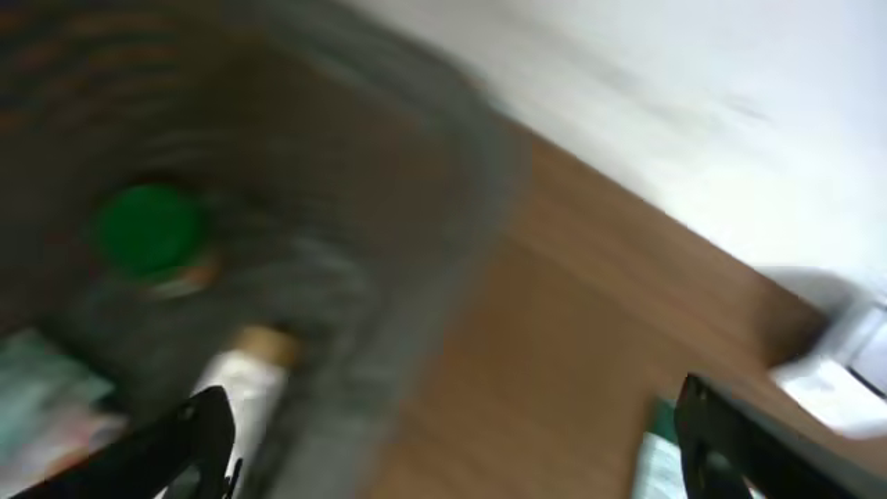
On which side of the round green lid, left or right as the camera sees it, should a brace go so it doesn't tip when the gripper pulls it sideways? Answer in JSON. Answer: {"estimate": "right"}
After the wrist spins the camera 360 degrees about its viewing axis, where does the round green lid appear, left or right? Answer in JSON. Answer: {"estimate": "left"}
